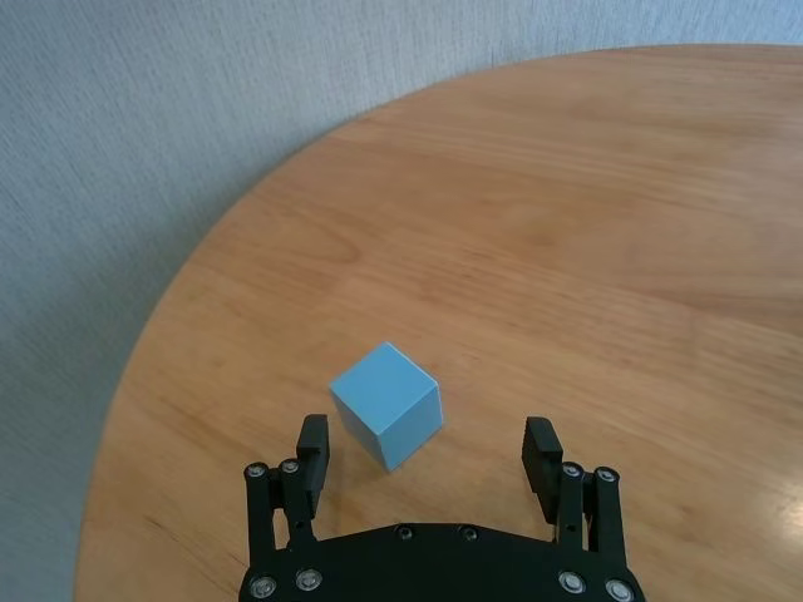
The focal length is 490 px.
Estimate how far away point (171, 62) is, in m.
0.310
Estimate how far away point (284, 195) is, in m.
0.331
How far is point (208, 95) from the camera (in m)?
0.333
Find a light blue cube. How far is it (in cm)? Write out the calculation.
Position in the image: (385, 398)
Edges: (355, 365), (425, 442)
Apparent size = sqrt((425 - 355)^2 + (442 - 365)^2) = 104 px
Actual size ≈ 4.1 cm
Distance = focal length * actual size / apparent size = 490 * 4.1 / 104 = 19.3 cm
